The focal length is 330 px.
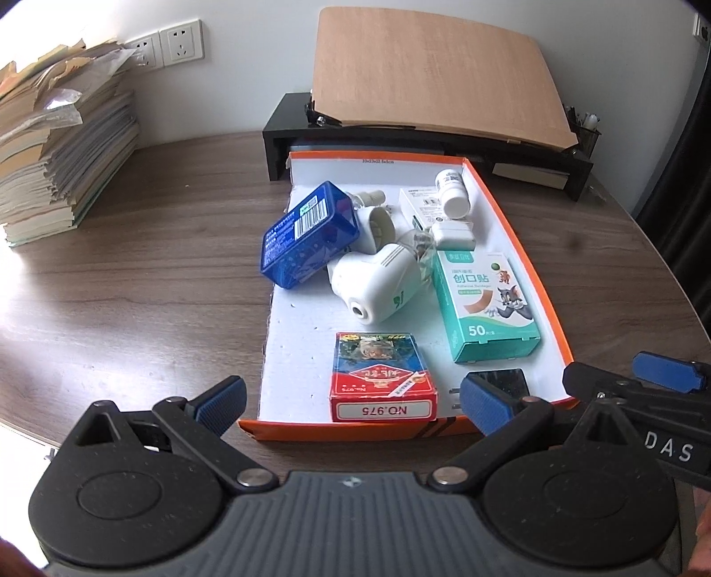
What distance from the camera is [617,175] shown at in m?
0.598

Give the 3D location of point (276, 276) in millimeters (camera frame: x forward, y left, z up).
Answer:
(277, 67, 23)

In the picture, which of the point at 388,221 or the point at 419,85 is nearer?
the point at 388,221

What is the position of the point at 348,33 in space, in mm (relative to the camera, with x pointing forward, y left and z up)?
(375, 10, 406)

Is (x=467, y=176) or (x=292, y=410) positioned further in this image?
(x=467, y=176)

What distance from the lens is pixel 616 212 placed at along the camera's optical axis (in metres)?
0.434

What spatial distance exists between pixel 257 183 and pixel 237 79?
261 mm

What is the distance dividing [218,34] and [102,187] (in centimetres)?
33.6

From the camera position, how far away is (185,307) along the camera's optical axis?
0.922 feet

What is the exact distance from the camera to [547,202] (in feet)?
1.385

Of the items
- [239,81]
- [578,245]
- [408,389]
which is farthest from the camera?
[239,81]

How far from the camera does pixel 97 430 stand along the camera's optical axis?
0.072 meters

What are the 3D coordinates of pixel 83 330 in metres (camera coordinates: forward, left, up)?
(0.256, 0.279, -0.029)

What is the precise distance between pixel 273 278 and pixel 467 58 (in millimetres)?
436

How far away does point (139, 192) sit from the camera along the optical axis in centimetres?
41.8

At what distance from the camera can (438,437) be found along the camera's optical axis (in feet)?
0.691

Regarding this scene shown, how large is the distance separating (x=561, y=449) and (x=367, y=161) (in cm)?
38.9

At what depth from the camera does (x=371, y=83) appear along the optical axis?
369mm

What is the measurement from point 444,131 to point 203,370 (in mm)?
374

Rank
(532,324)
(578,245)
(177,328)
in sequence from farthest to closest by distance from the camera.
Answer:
(578,245) > (177,328) > (532,324)

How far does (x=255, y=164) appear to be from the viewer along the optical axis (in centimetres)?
45.5

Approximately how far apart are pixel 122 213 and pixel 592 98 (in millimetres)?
896

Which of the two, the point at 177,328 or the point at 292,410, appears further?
the point at 177,328
